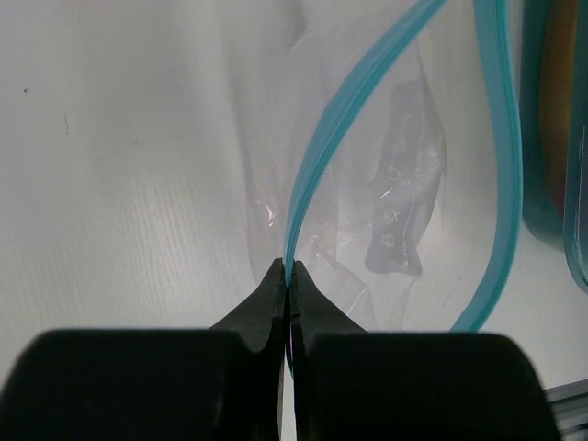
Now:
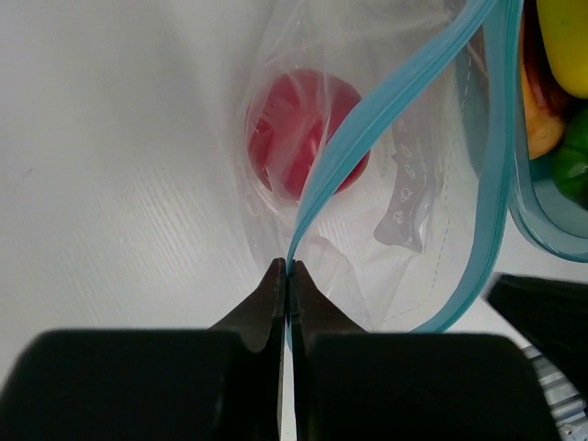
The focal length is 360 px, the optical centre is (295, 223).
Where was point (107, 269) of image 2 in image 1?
[181, 245]
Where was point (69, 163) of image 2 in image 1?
[174, 141]
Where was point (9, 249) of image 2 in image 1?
[98, 210]
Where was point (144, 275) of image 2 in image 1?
[214, 257]
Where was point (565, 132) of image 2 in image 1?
out of view
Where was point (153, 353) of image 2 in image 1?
on the gripper
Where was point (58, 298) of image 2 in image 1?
[129, 265]
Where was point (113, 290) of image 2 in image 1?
[181, 267]
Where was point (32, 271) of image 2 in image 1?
[113, 235]
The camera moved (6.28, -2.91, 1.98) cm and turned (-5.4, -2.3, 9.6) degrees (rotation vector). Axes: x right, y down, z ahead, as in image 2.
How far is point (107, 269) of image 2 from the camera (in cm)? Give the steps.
Same point in image 1: (181, 245)
Lens distortion: small
With the camera's turn undone = (181, 245) rotated by (5.4, 2.3, -9.6) degrees = (199, 228)
Parallax in x = 199 - 107 = 92 px
Pixels from centre = 199 - 295 = -96 px
Depth = (focal length * move right - pixels from centre * move ahead) / parallax = (360 * 6.28 - (-96) * 1.98) / 92 = (2260.8 - (-190.08)) / 92 = 2450.88 / 92 = 26.6 cm
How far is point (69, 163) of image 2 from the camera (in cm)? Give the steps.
Same point in image 1: (174, 141)
Lens distortion: small
With the camera's turn undone = (174, 141) rotated by (5.4, 2.3, -9.6) degrees = (172, 127)
Parallax in x = 172 - 69 = 103 px
Pixels from centre = 172 - 295 = -123 px
Depth = (focal length * move right - pixels from centre * move ahead) / parallax = (360 * 6.28 - (-123) * 1.98) / 103 = (2260.8 - (-243.54)) / 103 = 2504.34 / 103 = 24.3 cm
